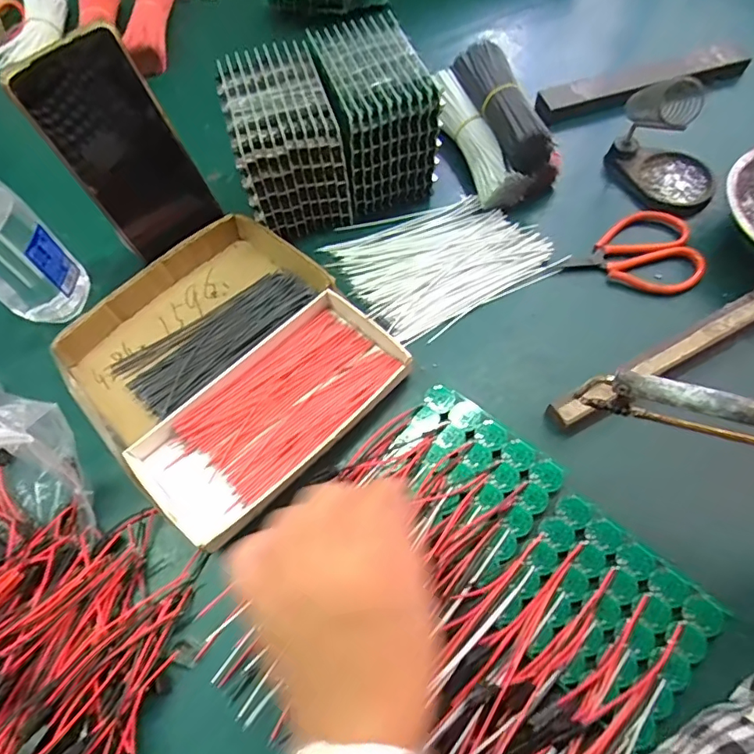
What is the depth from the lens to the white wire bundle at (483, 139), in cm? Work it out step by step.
Edge pixels: (433, 76), (523, 197)
True size across the line of sight ≈ 13.6 cm
Apparent size = √((523 - 433)² + (197 - 76)²) = 151 px
Focal length ≈ 520 px
Depth = focal length × true size / apparent size = 520 × 13.6 / 151 = 46.8 cm
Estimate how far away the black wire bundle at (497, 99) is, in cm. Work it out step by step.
Edge pixels: (468, 46), (540, 168)
True size across the line of sight ≈ 12.0 cm
Apparent size = √((540 - 468)² + (168 - 46)²) = 142 px
Depth = focal length × true size / apparent size = 520 × 12.0 / 142 = 43.9 cm
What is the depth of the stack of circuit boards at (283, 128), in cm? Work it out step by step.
Edge pixels: (262, 45), (310, 234)
True size across the line of sight ≈ 16.2 cm
Apparent size = √((310 - 262)² + (234 - 45)²) = 195 px
Depth = focal length × true size / apparent size = 520 × 16.2 / 195 = 43.2 cm
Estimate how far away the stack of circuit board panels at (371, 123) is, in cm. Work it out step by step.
Edge pixels: (359, 14), (411, 203)
True size across the line of sight ≈ 16.7 cm
Apparent size = √((411 - 359)² + (203 - 14)²) = 196 px
Depth = focal length × true size / apparent size = 520 × 16.7 / 196 = 44.3 cm
